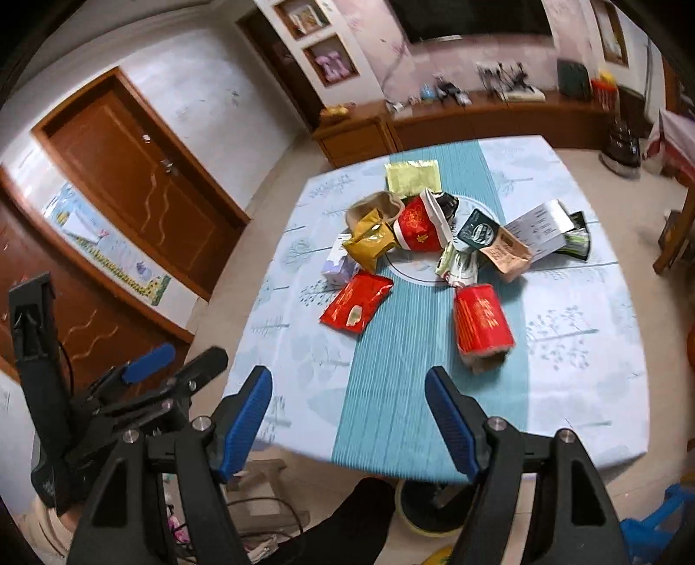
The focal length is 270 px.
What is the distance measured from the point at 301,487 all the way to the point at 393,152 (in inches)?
75.60

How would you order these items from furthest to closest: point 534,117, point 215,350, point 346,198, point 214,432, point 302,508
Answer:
point 534,117, point 302,508, point 346,198, point 215,350, point 214,432

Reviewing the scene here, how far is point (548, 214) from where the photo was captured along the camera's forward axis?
27.1 centimetres

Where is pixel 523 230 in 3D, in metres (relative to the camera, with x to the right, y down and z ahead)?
(0.237, -0.093, 0.296)

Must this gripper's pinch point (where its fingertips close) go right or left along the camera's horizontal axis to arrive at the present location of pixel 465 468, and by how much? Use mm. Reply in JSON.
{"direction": "right", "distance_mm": 38}

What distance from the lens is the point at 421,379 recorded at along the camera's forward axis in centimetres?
29.8

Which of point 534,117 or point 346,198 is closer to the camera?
point 346,198

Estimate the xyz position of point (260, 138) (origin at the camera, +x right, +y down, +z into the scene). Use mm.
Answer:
(-968, -1766, 2430)

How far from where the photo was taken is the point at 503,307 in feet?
0.968

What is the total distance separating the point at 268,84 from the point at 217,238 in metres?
2.127

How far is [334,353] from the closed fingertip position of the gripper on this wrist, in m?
0.244

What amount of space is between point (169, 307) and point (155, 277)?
0.786 ft

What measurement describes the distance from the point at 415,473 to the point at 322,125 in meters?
1.927

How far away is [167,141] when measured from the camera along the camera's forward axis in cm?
146.7

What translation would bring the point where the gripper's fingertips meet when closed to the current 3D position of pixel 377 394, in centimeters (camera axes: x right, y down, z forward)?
(3.4, 8.1, 18.2)

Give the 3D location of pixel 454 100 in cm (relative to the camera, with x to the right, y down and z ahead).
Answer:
(71.5, -134.8, 132.1)

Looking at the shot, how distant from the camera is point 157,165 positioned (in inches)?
60.11

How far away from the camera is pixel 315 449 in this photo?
0.302 metres

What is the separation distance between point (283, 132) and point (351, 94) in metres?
1.569

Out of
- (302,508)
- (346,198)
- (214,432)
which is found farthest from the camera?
(302,508)

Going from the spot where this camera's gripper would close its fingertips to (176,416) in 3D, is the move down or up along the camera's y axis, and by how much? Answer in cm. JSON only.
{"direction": "down", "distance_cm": 2.5}

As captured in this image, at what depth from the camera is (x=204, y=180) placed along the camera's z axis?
6.041 ft

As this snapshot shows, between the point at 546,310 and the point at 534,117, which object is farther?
the point at 534,117

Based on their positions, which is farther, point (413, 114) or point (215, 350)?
point (413, 114)

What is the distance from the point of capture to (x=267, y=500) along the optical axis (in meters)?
0.839

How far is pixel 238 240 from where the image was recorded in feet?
7.178

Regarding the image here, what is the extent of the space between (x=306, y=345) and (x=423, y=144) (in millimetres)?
1681
